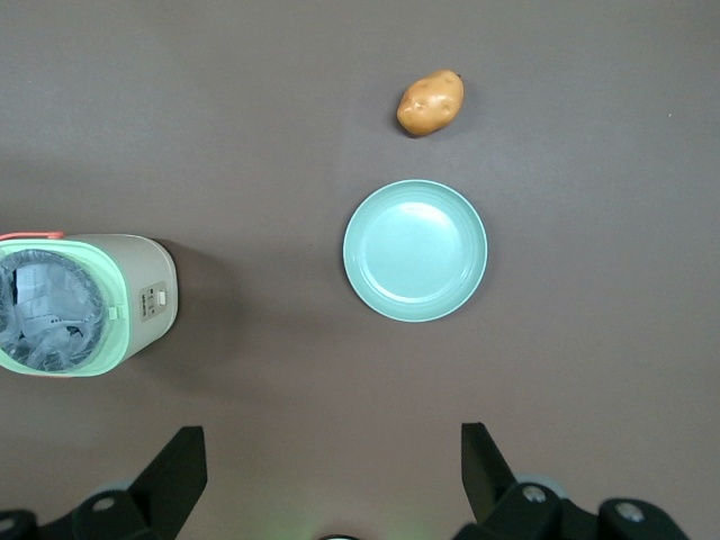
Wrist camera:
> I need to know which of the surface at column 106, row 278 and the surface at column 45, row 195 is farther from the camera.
the surface at column 45, row 195
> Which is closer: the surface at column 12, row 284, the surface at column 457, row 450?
the surface at column 12, row 284
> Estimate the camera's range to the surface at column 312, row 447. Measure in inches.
26.6in
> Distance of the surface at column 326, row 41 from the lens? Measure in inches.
23.2in
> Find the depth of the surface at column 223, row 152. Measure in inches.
24.3in
